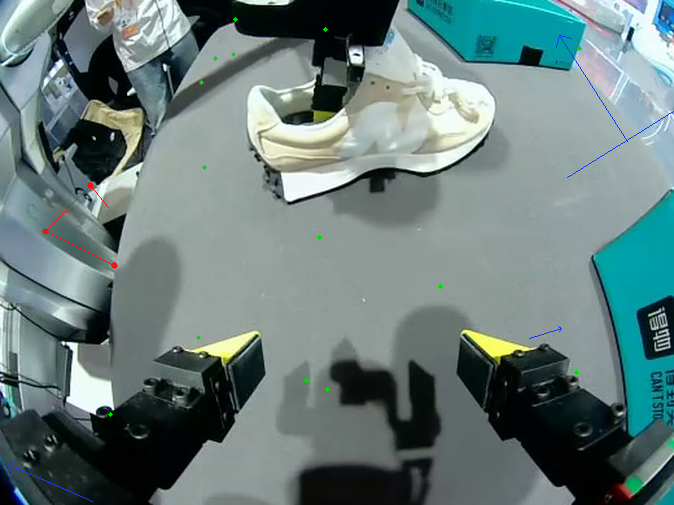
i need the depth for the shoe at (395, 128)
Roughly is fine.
about 237 mm
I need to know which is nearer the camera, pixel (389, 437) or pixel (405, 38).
pixel (389, 437)
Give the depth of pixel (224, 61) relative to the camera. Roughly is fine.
about 511 mm
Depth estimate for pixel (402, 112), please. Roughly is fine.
about 229 mm
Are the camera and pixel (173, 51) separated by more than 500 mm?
yes
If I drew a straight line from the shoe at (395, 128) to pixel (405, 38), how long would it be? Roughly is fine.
about 392 mm
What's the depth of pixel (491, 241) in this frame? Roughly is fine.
about 243 mm
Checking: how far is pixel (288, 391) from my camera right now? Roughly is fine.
about 221 mm
